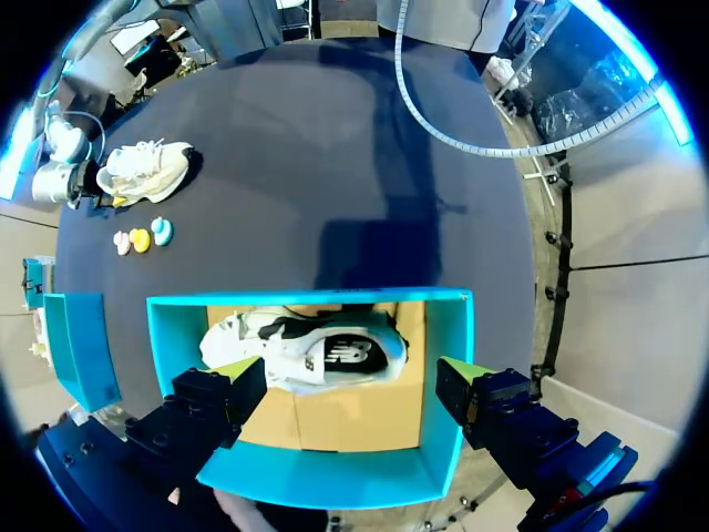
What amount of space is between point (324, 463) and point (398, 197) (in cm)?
45.8

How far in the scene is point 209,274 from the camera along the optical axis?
34.7 cm

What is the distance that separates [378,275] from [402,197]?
0.428 feet

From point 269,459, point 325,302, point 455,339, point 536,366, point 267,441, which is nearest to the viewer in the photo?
point 325,302

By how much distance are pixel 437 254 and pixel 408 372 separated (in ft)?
0.630

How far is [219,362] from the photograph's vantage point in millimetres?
266

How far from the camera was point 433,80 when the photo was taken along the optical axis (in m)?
0.374

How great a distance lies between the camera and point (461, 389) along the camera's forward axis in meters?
0.080

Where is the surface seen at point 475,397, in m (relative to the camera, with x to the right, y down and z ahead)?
(0.045, 0.046, 0.068)

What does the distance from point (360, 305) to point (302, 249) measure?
0.394 feet

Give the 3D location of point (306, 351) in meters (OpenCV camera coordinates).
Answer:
(-0.050, 0.087, 0.239)

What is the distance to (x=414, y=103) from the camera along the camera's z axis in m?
0.368

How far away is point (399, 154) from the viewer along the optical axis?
36.1cm

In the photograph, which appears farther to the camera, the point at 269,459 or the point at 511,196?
the point at 511,196

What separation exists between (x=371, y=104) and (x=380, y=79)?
9.1 centimetres

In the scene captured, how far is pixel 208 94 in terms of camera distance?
371 mm

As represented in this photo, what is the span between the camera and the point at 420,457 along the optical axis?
0.297 metres

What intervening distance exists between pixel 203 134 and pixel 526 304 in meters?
0.737

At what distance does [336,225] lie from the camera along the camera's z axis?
1.156ft

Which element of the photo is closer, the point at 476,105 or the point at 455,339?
the point at 455,339

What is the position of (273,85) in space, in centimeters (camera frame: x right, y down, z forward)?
(-17.4, -40.4, 37.0)

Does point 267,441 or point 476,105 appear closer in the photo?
point 267,441

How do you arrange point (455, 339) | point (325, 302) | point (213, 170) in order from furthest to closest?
point (213, 170) → point (455, 339) → point (325, 302)
